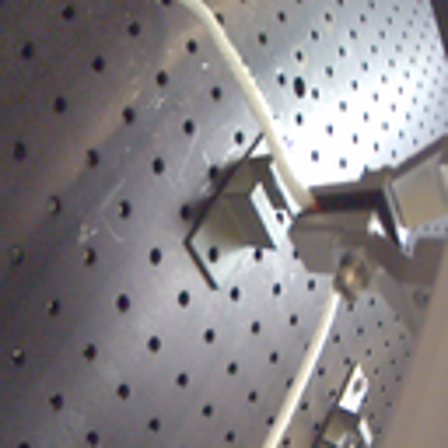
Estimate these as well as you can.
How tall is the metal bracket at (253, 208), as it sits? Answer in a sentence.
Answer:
It's 3.0 cm tall.
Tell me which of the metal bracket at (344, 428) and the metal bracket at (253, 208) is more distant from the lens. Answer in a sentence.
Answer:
That would be the metal bracket at (344, 428).
